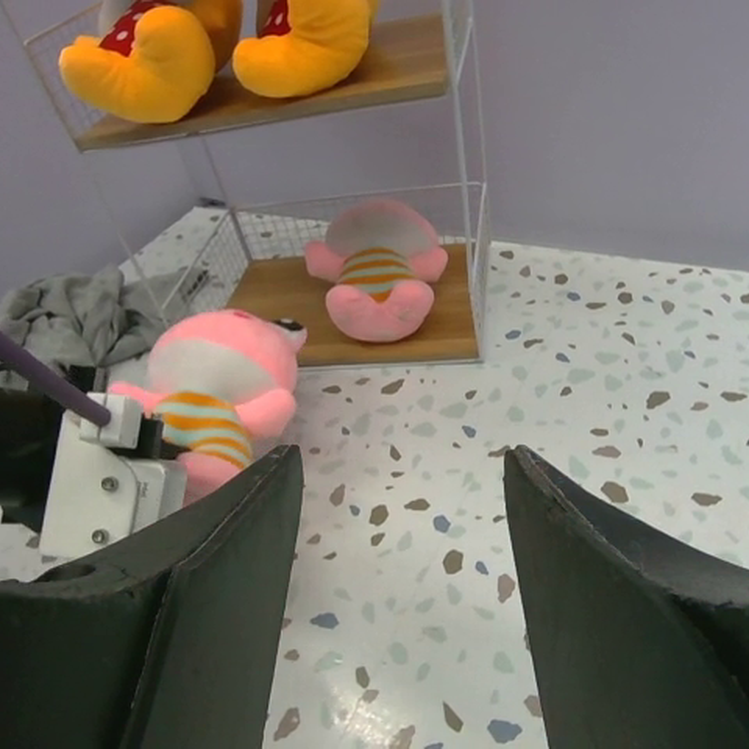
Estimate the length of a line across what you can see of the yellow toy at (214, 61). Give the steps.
Actual size ≈ 19.5 cm
Edge pixels: (60, 61), (359, 61)
Apparent size = 359 − 60 = 299 px
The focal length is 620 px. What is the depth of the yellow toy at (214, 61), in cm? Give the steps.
Distance = focal length × actual size / apparent size = 620 × 19.5 / 299 = 40.4 cm
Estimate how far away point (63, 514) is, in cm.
23.5
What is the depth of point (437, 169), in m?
0.71
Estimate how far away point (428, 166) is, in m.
0.72
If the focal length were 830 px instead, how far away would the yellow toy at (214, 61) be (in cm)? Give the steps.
Distance = focal length × actual size / apparent size = 830 × 19.5 / 299 = 54.1 cm
